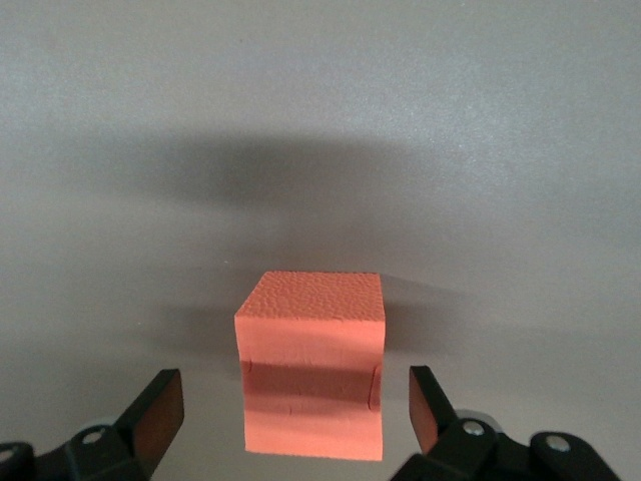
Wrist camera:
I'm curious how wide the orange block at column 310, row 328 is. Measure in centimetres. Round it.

5 centimeters

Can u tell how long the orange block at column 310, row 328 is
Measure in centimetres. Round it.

8 centimeters

